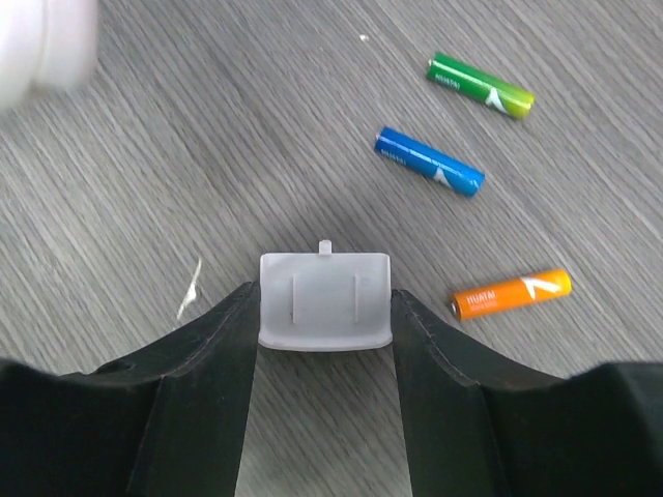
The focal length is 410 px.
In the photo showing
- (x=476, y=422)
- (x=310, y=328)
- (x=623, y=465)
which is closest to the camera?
(x=623, y=465)

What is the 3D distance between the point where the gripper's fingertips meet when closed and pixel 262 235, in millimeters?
34

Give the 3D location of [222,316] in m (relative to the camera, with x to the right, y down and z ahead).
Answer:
(-0.030, 0.019, 0.111)

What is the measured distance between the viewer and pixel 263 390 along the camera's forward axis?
0.483ft

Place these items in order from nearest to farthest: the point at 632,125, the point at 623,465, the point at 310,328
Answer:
the point at 623,465
the point at 310,328
the point at 632,125

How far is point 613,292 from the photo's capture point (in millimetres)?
153

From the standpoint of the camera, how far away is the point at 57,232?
15.6 centimetres

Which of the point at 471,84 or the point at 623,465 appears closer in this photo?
the point at 623,465

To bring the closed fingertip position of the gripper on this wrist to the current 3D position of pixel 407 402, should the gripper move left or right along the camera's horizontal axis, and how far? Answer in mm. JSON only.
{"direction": "right", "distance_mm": 24}

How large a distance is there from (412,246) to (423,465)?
0.079m

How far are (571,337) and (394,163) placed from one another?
3.70 inches

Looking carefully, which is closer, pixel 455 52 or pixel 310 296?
pixel 310 296

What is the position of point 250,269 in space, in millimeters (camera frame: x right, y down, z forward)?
(-31, 8, 154)

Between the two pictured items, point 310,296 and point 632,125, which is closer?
point 310,296

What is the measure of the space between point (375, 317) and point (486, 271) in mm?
47

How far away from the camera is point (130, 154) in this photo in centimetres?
16.1

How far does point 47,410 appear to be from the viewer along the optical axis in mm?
43

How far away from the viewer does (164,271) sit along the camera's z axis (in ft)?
0.504

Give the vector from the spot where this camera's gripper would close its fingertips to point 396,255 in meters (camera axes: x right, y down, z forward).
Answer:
(0.027, -0.015, 0.006)

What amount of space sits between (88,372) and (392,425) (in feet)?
0.370

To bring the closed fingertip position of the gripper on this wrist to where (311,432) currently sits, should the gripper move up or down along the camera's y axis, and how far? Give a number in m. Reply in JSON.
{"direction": "down", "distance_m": 0.048}

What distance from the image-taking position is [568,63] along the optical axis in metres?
0.168

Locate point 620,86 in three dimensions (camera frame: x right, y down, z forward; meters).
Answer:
(0.119, -0.067, 0.166)

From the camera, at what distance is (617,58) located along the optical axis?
0.552 ft

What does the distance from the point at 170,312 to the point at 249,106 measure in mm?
87

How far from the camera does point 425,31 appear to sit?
0.556ft

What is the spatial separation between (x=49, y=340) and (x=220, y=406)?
0.313ft
